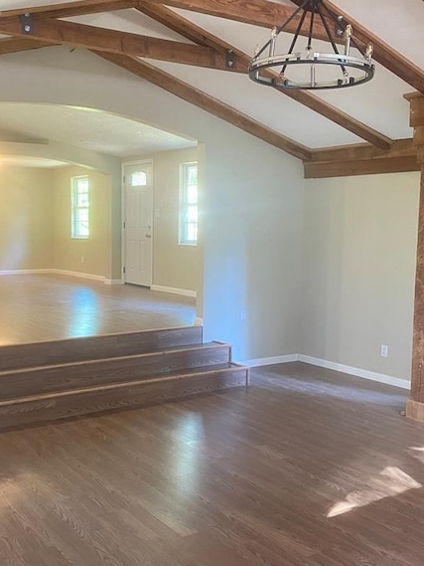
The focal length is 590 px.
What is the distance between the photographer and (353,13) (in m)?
3.94

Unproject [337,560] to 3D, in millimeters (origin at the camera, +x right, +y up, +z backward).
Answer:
(613, -1361, -2922)

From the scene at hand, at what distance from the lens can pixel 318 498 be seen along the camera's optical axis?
140 inches

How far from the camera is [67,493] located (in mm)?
3519

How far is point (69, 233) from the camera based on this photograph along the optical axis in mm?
11609

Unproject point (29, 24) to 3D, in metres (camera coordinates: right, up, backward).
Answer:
(-1.26, 1.78, -4.08)

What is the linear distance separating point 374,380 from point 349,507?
2.98 metres

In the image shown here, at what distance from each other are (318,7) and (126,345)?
3779 mm

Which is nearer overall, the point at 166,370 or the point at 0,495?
the point at 0,495

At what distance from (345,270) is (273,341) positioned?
117cm

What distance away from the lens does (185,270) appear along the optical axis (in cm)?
905

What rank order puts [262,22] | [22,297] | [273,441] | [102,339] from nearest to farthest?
[262,22]
[273,441]
[102,339]
[22,297]

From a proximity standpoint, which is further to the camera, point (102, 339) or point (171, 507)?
point (102, 339)

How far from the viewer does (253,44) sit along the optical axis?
4.71m

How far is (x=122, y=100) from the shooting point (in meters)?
5.58

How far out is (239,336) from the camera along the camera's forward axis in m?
6.62

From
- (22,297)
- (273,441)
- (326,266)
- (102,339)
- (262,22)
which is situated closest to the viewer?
(262,22)

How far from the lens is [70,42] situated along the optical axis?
436 centimetres

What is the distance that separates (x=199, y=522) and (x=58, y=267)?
952cm

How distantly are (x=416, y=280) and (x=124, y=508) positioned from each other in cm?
313

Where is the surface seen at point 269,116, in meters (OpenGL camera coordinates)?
(0.58, 1.67, -6.07)

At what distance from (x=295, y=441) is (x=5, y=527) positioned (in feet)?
7.35

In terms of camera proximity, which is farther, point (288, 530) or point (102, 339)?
point (102, 339)
